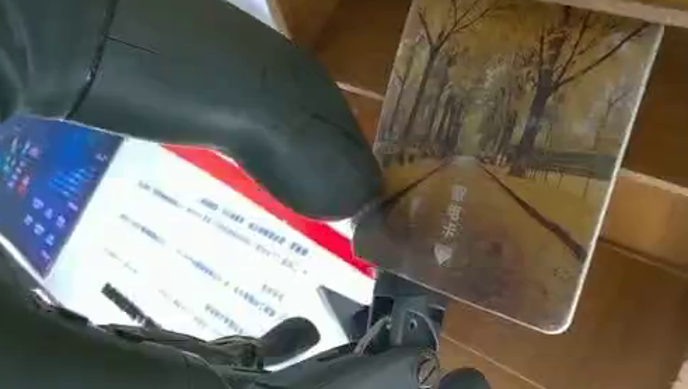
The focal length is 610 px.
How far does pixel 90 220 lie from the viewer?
190.98 inches

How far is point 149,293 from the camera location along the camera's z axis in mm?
4119

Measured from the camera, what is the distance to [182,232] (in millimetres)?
4168

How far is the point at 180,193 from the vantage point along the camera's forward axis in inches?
171.12

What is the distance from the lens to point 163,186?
4.486 meters

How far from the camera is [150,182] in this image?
4.592 metres

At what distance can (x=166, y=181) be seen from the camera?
4.500 m

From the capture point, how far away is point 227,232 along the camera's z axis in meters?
3.914

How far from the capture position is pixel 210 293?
148.98 inches
